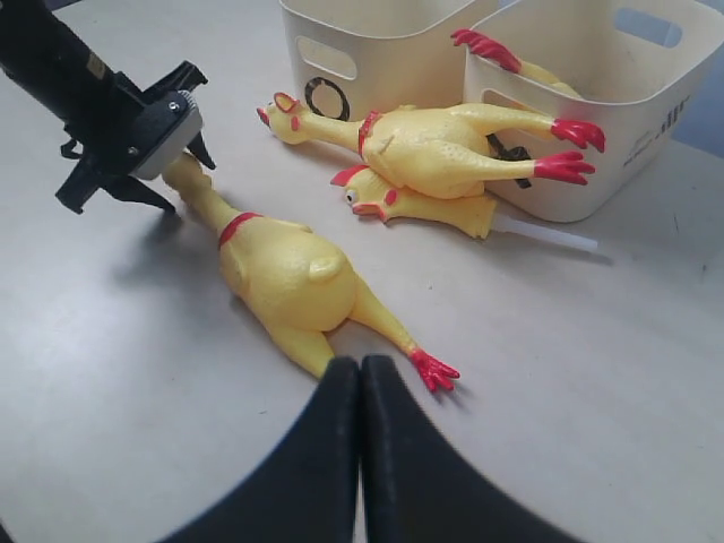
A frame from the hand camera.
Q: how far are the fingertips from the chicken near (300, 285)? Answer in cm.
29.2 cm
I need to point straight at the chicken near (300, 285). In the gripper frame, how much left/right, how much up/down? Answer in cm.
4.0 cm left; 9.7 cm down
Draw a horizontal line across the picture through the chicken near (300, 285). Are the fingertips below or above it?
below
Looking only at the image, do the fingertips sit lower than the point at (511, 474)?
no
